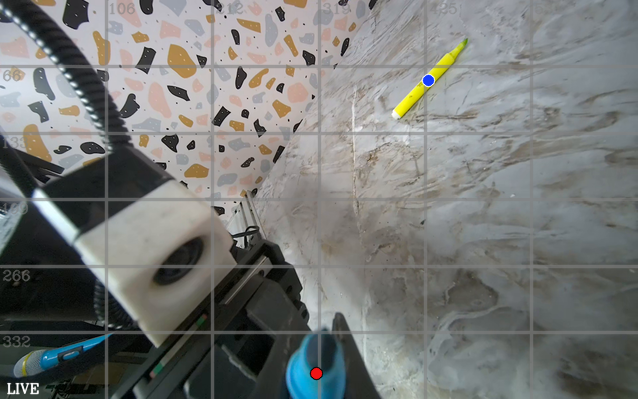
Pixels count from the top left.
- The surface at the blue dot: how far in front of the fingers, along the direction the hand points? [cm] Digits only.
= 28.3
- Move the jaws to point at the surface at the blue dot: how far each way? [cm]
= right by 16.2 / up by 8.2
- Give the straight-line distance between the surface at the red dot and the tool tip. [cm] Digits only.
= 3.1
